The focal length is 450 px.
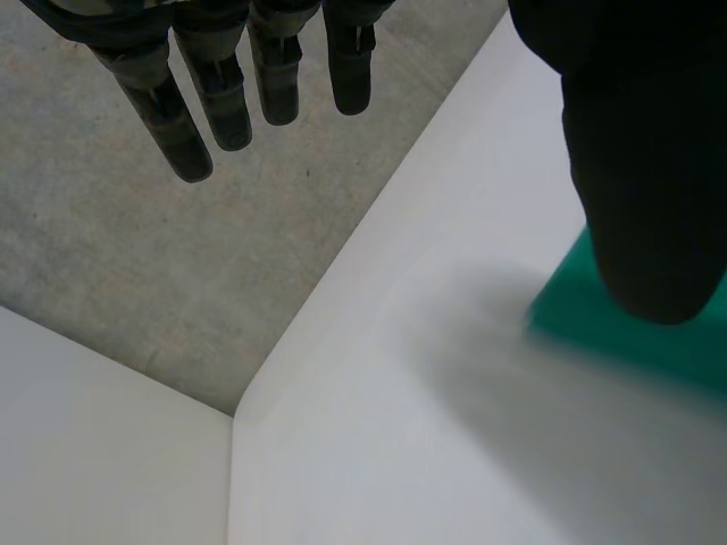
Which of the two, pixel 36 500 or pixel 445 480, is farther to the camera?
pixel 36 500

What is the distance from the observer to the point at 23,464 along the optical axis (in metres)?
0.373

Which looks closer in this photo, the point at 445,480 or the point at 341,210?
the point at 445,480

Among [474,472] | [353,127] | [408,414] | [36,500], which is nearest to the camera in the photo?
[474,472]

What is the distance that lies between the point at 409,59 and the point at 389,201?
20.6 centimetres

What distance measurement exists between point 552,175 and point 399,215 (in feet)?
0.749

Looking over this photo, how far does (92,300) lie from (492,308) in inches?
21.09

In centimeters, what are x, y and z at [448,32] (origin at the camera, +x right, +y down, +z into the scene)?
(11.6, -34.0, 61.7)

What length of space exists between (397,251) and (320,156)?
0.225m

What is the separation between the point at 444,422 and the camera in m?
0.252

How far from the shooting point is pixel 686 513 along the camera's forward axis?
0.136 m

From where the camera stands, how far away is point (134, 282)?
1.944ft

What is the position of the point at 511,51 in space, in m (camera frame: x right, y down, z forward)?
(0.171, -0.261, 0.514)

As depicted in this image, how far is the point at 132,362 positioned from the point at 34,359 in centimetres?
13.1

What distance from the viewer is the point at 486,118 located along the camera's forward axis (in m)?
0.464

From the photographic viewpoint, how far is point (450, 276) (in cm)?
34.6

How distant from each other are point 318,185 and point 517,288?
407 mm

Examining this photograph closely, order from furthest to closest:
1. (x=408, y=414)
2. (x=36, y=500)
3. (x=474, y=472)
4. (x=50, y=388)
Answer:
(x=50, y=388)
(x=36, y=500)
(x=408, y=414)
(x=474, y=472)

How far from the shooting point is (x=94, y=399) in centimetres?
49.8

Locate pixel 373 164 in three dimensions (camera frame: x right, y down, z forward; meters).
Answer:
(0.012, -0.160, 0.634)

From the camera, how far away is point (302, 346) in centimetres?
55.0

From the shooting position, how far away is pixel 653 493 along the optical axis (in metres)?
0.146
